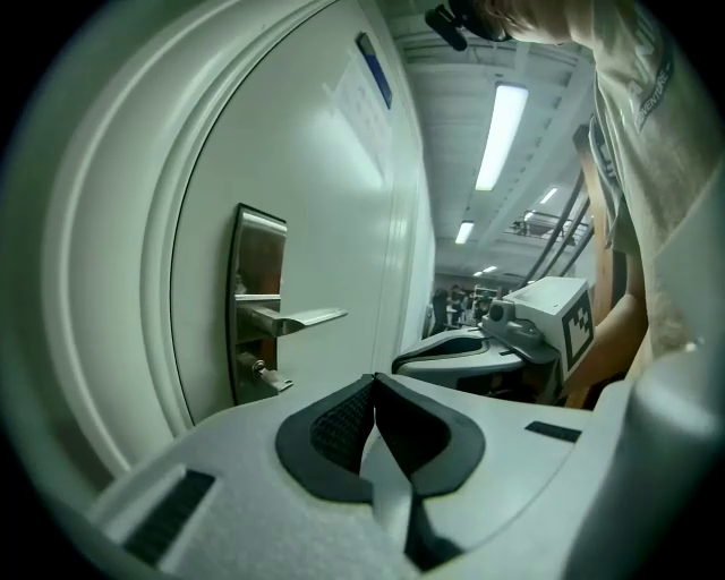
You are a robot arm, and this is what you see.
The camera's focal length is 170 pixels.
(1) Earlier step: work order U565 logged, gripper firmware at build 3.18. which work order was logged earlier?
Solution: U565
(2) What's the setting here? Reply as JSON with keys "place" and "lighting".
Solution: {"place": "large indoor room", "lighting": "ceiling light panels"}
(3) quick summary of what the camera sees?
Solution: A fisheye view past a pale gripper with black pads, facing a light-coloured door with a metal handle, with a person at the right and a large room with ceiling lights behind.
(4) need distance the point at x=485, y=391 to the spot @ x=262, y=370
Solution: 24.6 centimeters
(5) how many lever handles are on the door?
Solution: Just one
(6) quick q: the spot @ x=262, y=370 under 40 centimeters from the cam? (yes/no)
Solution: yes
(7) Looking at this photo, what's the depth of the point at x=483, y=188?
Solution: 140.9 centimeters
